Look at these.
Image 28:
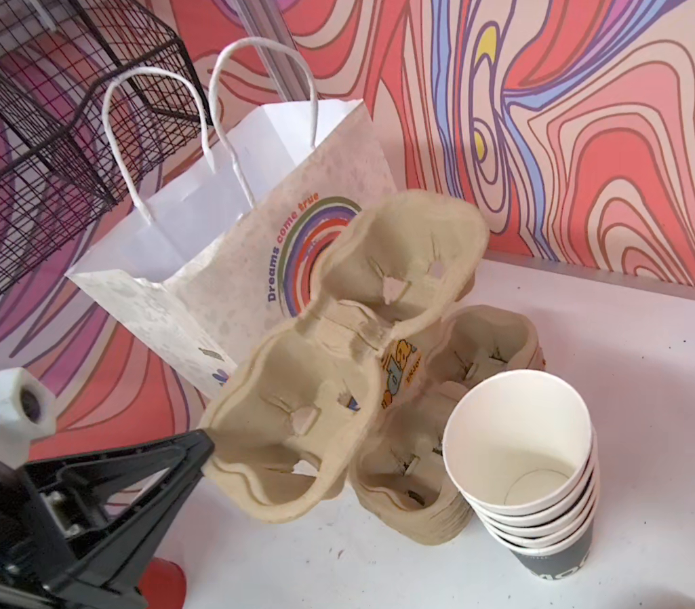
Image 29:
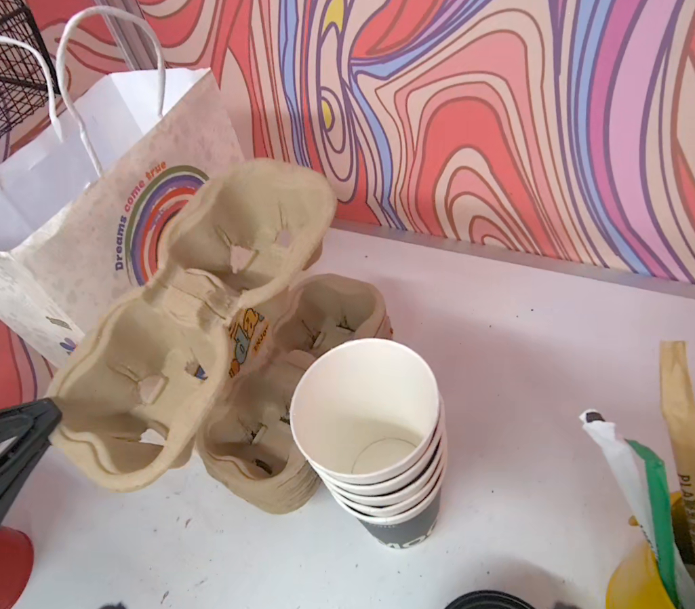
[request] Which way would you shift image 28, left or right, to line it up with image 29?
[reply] Left
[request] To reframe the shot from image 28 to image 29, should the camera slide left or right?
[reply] Right
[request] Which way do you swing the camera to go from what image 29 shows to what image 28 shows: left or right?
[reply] Left
